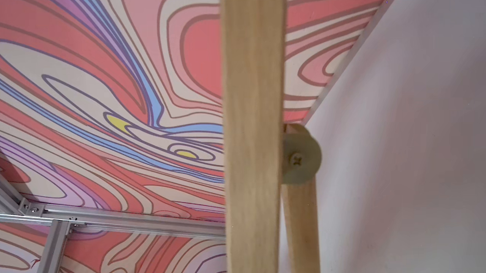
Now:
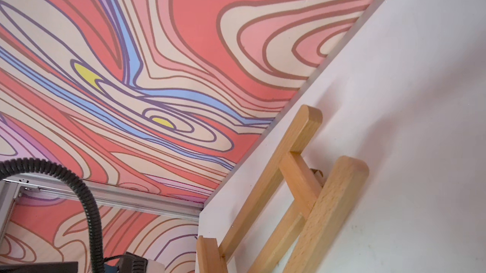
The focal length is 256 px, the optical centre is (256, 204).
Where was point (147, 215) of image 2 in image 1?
[180, 239]
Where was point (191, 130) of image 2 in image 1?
[212, 158]
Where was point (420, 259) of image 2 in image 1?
out of view
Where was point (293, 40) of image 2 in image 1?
[297, 66]
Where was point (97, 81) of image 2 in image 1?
[127, 127]
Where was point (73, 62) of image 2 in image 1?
[106, 114]
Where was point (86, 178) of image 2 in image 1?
[124, 210]
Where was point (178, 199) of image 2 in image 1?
[207, 221]
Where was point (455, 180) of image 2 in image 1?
[462, 197]
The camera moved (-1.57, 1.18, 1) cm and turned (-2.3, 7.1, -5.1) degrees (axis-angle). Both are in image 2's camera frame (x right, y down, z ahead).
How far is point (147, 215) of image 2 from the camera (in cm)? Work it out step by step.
Match in image 1: (180, 239)
Lens distortion: small
Without the rotation = (180, 239) rotated by (2.3, -7.1, 5.1) degrees = (142, 221)
Parallax in y = 221 - 215 = 6 px, too small to triangulate
Estimated depth: about 63.0 cm
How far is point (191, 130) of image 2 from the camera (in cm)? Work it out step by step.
Match in image 1: (212, 158)
Lens distortion: small, but non-square pixels can throw off triangulation
Estimated depth: about 41.5 cm
